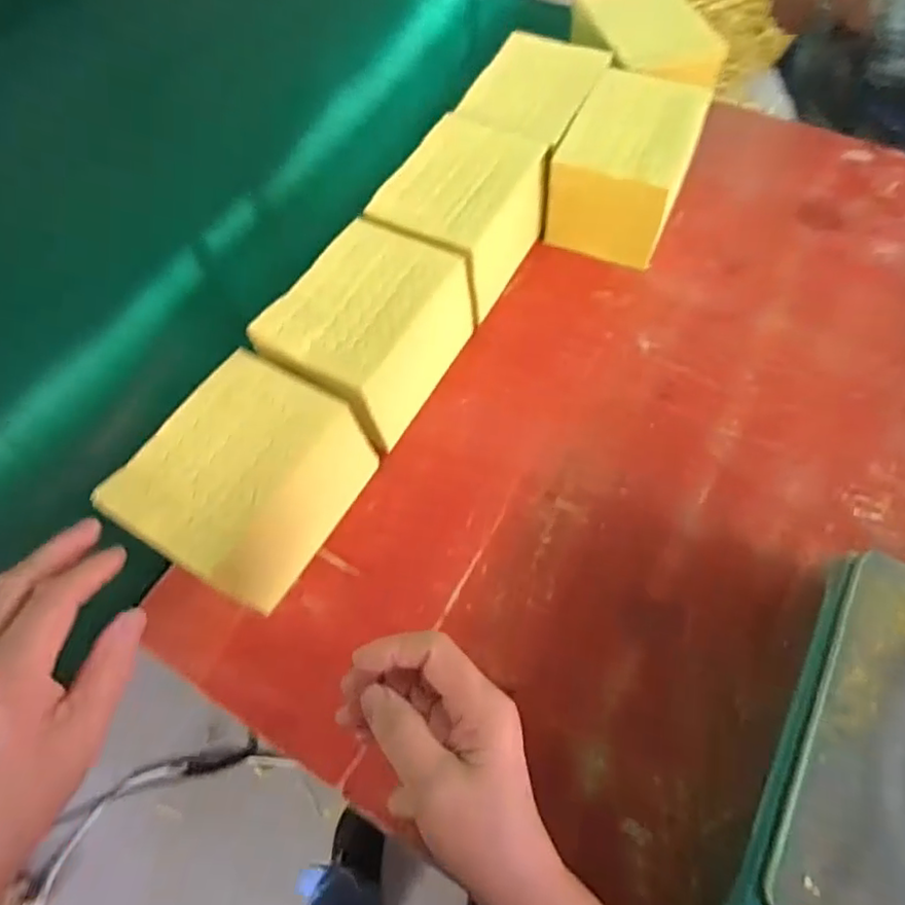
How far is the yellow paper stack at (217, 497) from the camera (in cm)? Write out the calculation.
Edge pixels: (311, 384), (176, 567)
True size ≈ 18.7 cm
Apparent size = √((311 - 176)² + (567 - 384)²) = 227 px
Focal length ≈ 630 px
Depth = focal length × true size / apparent size = 630 × 18.7 / 227 = 51.9 cm
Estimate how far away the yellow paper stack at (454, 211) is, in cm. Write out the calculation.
Edge pixels: (447, 114), (479, 324)
True size ≈ 22.2 cm
Apparent size = √((479 - 447)² + (324 - 114)²) = 212 px
Depth = focal length × true size / apparent size = 630 × 22.2 / 212 = 66.0 cm
